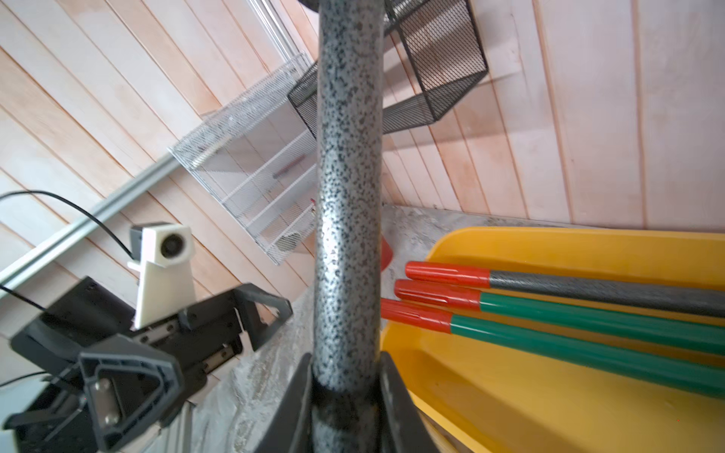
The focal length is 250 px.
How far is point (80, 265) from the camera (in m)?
0.511
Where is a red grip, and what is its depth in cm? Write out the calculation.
Pixel: (439, 272)
Edge pixels: (405, 269), (489, 278)
Span in the image = √((489 − 405)² + (278 − 269)²) = 84 px
Actual span ≈ 10.9 cm
Distance from the camera = focal length × actual span ÷ span in the image = 250 × 10.9 ÷ 84 = 32.4 cm
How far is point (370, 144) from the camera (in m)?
0.079
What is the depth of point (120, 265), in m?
0.540
